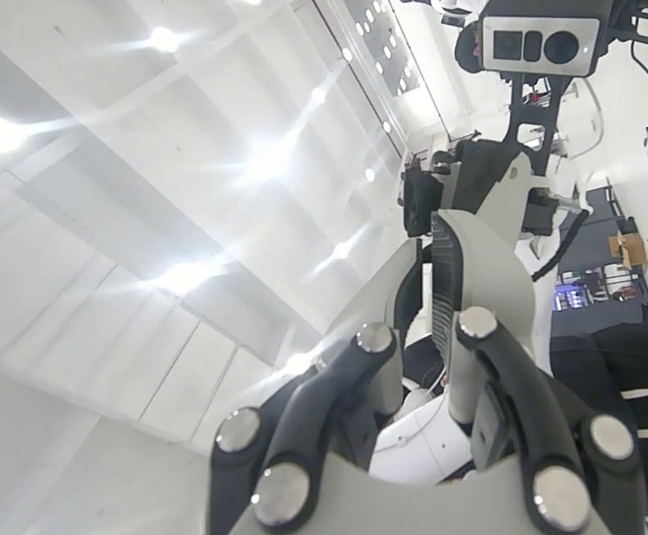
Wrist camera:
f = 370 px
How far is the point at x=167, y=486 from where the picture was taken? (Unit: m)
The camera is 3.798 metres from the point at x=167, y=486.
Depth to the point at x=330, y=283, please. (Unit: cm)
The depth is 562.2 centimetres.
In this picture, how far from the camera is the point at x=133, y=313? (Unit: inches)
Maybe 161.6 inches.
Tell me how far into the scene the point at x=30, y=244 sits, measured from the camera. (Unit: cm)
Estimated at 376.5 centimetres.
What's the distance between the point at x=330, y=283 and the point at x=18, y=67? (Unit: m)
The distance is about 3.736 metres.
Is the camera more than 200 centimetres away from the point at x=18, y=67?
yes
